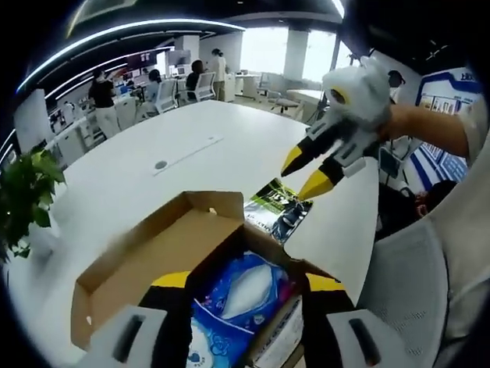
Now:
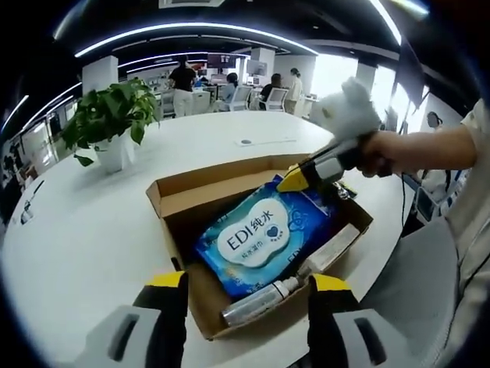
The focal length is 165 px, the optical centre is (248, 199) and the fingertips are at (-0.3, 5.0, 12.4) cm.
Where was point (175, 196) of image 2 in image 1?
[102, 289]
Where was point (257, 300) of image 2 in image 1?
out of view
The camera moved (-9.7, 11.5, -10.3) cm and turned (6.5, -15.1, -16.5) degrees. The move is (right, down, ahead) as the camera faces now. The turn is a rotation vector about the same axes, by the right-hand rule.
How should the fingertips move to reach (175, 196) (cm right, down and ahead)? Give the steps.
In image 1: (102, 289)
Lens distortion: too large to triangulate
Depth ≈ 30.0 cm
Right of the camera ≈ -14.3 cm
Down from the camera ≈ -0.6 cm
From the fingertips = (right, down, depth) - fingertips = (-14.3, -0.6, 30.0) - (-0.3, 5.0, 12.4) = (-14.0, -5.6, 17.6) cm
Between the fingers? no
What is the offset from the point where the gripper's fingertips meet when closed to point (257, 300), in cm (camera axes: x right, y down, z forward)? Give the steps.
In image 1: out of view, so can't triangulate
Depth ≈ 17.8 cm
Right of the camera ≈ 1.0 cm
Down from the camera ≈ 12.6 cm
From the fingertips = (right, down, depth) - fingertips = (1.0, 12.6, 17.8) - (-0.3, 5.0, 12.4) = (1.3, 7.6, 5.4) cm
Between the fingers? no
